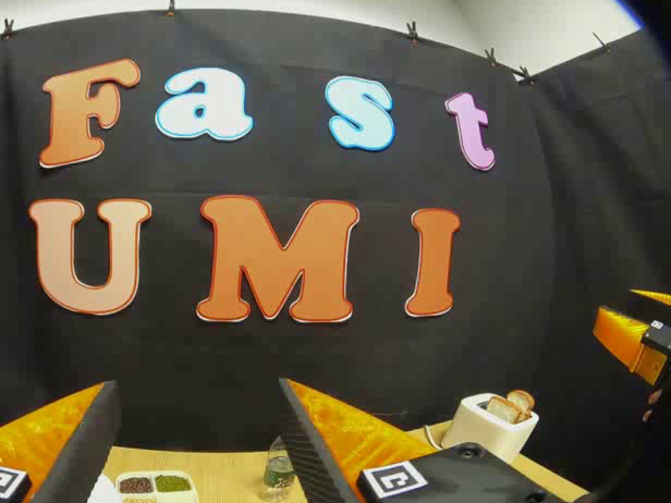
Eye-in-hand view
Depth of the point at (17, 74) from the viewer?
About 548 millimeters.
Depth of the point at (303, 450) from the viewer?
About 101 millimeters.
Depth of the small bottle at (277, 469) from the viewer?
About 493 millimeters.
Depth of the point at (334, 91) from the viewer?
About 826 millimeters.
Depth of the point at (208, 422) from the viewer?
About 711 millimeters.
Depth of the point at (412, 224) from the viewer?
About 820 millimeters.
